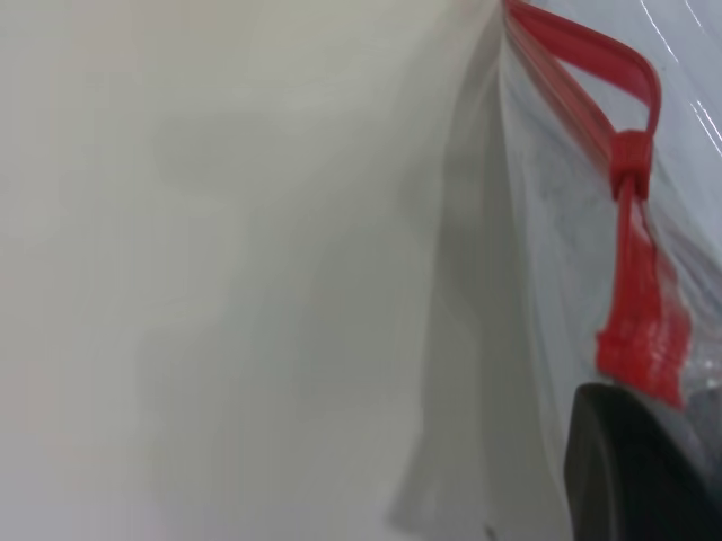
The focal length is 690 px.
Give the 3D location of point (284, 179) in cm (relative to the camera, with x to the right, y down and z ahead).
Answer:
(-3.0, -3.6, 24.7)

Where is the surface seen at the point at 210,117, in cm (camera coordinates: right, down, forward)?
(-5.8, -5.9, 25.4)

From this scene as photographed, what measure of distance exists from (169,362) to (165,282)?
0.028 meters

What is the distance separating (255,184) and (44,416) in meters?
0.101

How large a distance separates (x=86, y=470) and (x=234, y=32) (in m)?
0.168

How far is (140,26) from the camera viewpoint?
26.8 cm

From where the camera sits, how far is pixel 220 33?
0.881ft

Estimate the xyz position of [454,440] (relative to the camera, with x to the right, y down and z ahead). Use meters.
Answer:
(0.027, 0.051, 0.217)

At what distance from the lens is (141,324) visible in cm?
22.7

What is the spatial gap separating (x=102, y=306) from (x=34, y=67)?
10.0 cm

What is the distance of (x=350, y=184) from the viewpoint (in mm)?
249

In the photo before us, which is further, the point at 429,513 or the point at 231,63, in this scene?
the point at 231,63

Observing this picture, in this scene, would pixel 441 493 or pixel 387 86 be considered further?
pixel 387 86

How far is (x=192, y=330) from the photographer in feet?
0.741

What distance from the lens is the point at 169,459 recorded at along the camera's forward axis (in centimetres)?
21.2

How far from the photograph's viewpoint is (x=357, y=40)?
0.273 meters

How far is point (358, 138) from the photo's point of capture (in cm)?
25.6

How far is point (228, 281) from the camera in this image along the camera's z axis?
0.234 meters

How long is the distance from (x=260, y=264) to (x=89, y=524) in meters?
0.094

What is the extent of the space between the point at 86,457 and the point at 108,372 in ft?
0.087
